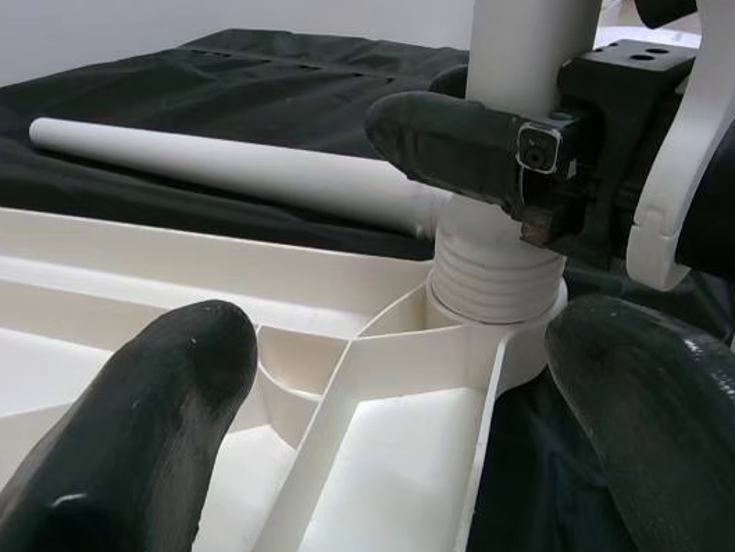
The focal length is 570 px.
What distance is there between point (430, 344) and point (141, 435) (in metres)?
0.171

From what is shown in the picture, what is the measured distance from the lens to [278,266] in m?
0.288

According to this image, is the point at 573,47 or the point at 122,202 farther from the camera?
the point at 122,202

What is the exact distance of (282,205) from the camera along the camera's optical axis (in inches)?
15.05

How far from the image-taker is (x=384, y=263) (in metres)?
0.270

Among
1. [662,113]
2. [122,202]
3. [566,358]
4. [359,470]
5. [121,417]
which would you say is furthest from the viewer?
[122,202]

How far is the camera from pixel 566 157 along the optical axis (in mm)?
145

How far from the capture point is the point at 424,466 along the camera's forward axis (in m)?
0.203

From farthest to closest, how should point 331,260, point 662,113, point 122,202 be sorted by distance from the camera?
point 122,202 → point 331,260 → point 662,113

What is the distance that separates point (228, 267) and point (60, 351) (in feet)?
0.295

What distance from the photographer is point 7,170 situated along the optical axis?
0.447 metres

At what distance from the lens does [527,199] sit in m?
0.155

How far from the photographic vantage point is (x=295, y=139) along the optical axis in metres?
0.507

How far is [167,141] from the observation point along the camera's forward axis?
0.423m

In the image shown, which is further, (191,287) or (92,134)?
(92,134)

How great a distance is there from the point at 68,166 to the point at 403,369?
357 mm

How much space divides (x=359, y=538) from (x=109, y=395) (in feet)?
0.455

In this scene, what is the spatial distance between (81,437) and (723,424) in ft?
0.230

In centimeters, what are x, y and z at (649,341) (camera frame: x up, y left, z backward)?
(-0.9, -3.8, -7.6)

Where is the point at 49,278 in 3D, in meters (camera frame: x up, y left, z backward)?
(-0.002, 0.182, -0.321)

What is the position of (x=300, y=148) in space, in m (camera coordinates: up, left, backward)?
(0.109, 0.057, -0.488)

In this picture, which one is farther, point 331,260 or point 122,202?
point 122,202

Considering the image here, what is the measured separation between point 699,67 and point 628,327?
83 mm
